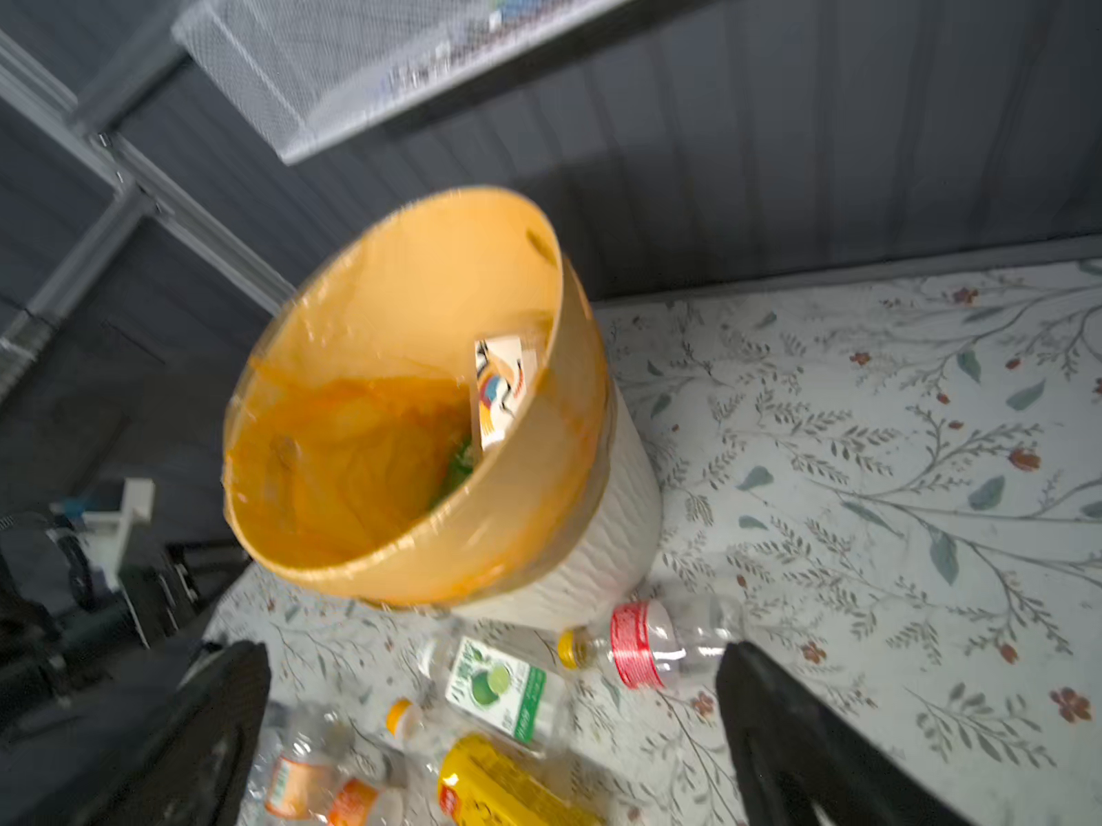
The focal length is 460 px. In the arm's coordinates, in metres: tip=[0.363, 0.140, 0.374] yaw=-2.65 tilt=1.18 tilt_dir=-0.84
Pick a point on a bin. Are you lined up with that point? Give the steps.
Bin: pixel (460, 270)
Where the gripper would land if lowered vertically: (722, 746)
Offset right in the picture ≈ -0.091 m
Offset up in the picture ≈ 0.304 m
Picture right, in the arm's axes = (cos(yaw), sin(yaw)) = (cos(-2.65), sin(-2.65)) = (-0.882, -0.472)
Picture up, in the arm's axes = (-sin(yaw), cos(yaw)) = (0.472, -0.882)
Move = offset right * picture right + offset up * picture up = -0.091 * (-0.882, -0.472) + 0.304 * (0.472, -0.882) = (0.224, -0.225) m
Goal = tip + move = (0.363, 0.140) + (0.224, -0.225) = (0.587, -0.085) m
Distance to move = sqrt(0.224^2 + (-0.225)^2) = 0.317 m
Lined up (within 0.02 m)? 0.317 >= 0.02, so no
